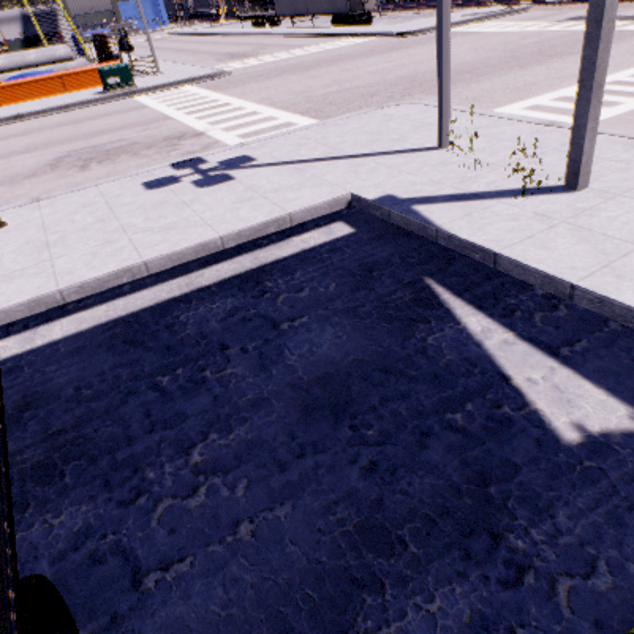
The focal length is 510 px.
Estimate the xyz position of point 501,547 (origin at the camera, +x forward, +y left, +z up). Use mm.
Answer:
(4165, -1543, -1927)

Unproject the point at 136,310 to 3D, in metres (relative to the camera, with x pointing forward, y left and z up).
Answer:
(7.64, 2.70, 0.09)

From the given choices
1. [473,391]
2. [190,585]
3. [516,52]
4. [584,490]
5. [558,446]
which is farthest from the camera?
[516,52]

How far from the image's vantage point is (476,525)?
434 centimetres

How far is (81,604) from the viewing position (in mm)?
4180

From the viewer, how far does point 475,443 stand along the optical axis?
5.04 m

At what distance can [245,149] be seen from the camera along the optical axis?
1260 cm

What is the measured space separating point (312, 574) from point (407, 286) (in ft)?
14.2

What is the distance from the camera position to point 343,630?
150 inches

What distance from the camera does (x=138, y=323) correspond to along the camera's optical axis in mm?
7370

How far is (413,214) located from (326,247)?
1.58 m

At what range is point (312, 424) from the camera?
17.9 ft

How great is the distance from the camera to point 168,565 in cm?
437

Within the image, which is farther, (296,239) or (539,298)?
(296,239)

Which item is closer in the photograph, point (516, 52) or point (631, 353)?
point (631, 353)

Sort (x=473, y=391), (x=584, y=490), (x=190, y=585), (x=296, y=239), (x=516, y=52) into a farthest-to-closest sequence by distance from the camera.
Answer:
(x=516, y=52) > (x=296, y=239) > (x=473, y=391) > (x=584, y=490) > (x=190, y=585)

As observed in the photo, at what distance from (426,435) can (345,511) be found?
1185mm

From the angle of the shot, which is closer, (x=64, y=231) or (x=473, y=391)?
(x=473, y=391)

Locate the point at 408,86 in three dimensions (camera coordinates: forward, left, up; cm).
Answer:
(1794, -324, 814)

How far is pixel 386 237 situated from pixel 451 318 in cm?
245

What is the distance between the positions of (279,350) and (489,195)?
14.1 ft

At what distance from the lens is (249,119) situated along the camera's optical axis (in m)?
16.9

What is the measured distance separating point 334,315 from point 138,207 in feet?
17.1
